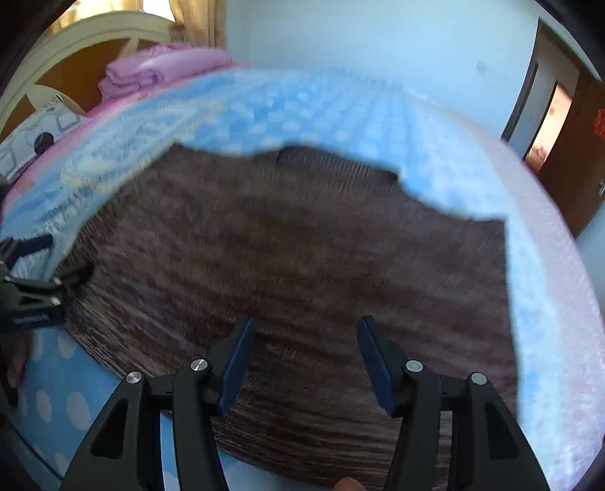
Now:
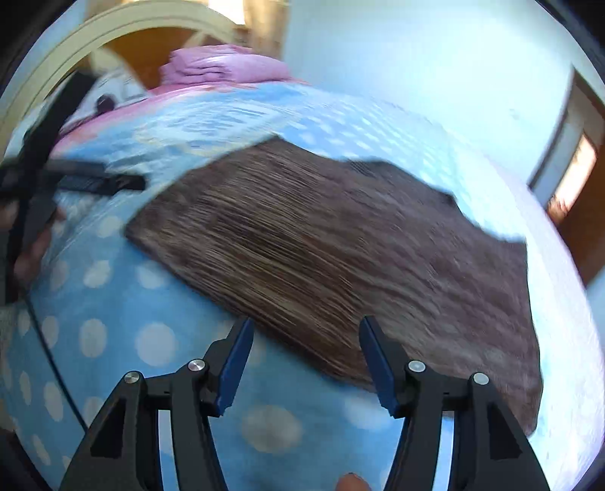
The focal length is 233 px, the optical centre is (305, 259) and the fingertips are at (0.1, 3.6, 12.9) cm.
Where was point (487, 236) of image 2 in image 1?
[448, 218]
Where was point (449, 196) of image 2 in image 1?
[390, 172]
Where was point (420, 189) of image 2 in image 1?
[348, 171]
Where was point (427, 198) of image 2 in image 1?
[358, 182]
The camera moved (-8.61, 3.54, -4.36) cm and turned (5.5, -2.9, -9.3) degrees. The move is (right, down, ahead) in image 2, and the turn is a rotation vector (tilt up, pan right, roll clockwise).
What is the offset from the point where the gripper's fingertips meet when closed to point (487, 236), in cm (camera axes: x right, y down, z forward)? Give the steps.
Same point in image 1: (448, 218)
Lens distortion: too large to triangulate
Estimated depth ~ 22.9 cm
Right of the camera ~ 23.3 cm
Down from the camera ~ -3.0 cm
Offset = (right, down, depth) - fingertips = (23.3, -3.0, 22.9) - (0.1, 3.6, 12.9) = (23.2, -6.6, 10.0) cm
Between the fingers? no
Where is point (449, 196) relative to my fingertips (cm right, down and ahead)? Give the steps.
Same point in image 1: (390, 172)
Lens distortion: too large to triangulate
Estimated depth ~ 25.5 cm
Right of the camera ~ 18.8 cm
Down from the camera ~ -8.3 cm
Offset = (right, down, depth) - fingertips = (18.8, -8.3, 25.5) - (0.1, 3.6, 12.9) = (18.7, -11.9, 12.6) cm
Between the fingers? no
